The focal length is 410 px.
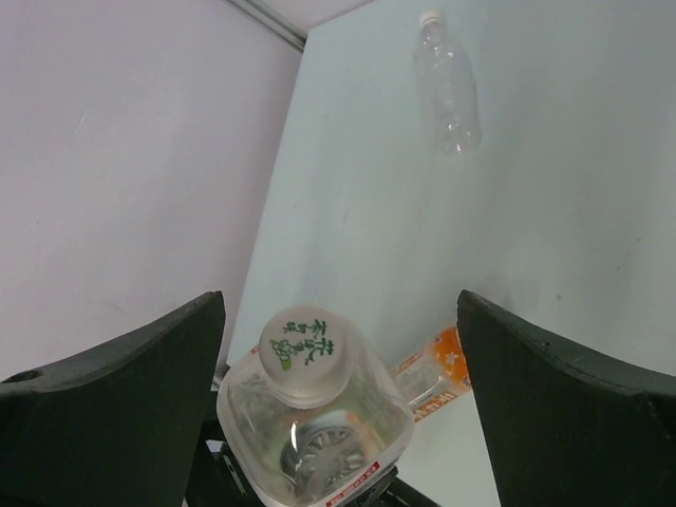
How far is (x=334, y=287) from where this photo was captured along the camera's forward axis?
0.640 metres

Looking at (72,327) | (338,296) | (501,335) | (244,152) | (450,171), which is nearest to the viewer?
(501,335)

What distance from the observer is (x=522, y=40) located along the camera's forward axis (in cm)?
49.4

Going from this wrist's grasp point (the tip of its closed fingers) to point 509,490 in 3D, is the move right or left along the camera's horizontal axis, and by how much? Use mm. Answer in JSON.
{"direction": "right", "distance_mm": 43}

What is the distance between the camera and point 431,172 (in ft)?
1.811

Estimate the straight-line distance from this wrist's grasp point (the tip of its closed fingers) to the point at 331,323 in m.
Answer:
0.016

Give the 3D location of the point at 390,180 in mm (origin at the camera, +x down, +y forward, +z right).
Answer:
(-111, 603, 69)

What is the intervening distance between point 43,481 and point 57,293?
73.0 centimetres

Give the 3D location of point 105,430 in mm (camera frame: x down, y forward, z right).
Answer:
(33, 77, -45)

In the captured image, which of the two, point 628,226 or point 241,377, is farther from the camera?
point 628,226

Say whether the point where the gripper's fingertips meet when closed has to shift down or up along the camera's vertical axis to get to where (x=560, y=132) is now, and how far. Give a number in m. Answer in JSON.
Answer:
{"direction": "up", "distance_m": 0.149}

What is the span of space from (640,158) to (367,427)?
0.376m

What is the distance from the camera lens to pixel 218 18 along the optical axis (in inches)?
30.83

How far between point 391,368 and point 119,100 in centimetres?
61.8

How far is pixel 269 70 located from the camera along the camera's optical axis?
87.2cm

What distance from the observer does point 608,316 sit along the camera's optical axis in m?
0.371

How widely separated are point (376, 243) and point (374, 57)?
328mm

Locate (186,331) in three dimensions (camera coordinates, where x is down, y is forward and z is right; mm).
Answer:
(21, 115, -44)

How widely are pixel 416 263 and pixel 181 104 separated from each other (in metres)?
0.537

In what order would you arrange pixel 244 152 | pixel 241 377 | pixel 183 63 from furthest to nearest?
pixel 244 152, pixel 183 63, pixel 241 377

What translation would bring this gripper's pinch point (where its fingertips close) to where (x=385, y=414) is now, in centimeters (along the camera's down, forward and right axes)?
(5.0, 2.5, 1.9)

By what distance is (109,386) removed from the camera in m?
0.078

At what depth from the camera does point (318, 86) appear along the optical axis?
790 millimetres

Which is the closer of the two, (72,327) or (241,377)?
(241,377)

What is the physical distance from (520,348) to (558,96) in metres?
0.448

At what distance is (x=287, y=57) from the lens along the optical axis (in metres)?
0.897

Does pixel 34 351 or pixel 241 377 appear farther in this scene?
pixel 34 351
